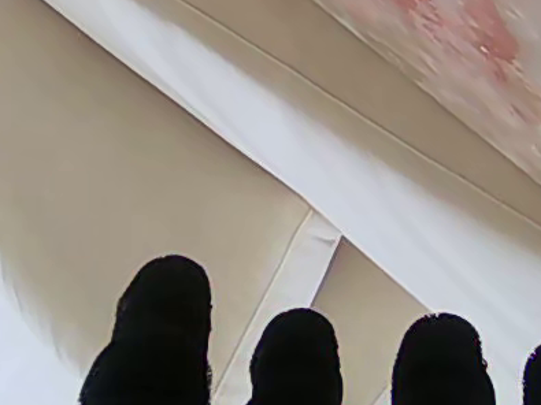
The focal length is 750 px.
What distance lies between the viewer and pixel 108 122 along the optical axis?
62.2cm

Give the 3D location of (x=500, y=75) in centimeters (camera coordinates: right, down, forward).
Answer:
(12.3, -6.9, 40.3)

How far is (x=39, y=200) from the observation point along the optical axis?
0.613 m

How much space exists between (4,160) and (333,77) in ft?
0.937

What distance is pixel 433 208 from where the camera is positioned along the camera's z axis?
554mm

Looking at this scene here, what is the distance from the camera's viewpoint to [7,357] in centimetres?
60.8

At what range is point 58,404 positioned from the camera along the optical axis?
597mm

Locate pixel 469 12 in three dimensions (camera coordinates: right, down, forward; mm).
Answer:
(97, -94, 366)

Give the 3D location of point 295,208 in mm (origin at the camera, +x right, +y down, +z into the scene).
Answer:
(19, 3, 583)

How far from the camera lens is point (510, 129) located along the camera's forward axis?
0.464 m

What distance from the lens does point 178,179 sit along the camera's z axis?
60.0 cm

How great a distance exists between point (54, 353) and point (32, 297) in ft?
0.155

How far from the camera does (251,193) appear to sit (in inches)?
23.18

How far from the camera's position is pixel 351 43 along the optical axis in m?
0.595
